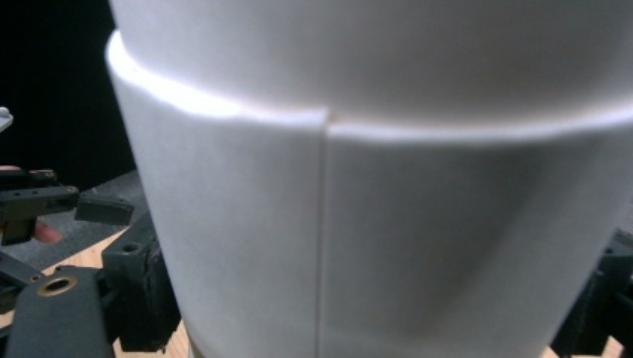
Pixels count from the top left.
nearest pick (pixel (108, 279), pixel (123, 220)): Pixel (108, 279)
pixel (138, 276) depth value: 3 inches
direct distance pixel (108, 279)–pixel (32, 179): 10 inches
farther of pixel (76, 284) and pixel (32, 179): Pixel (32, 179)
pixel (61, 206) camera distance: 10 inches
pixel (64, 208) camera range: 10 inches
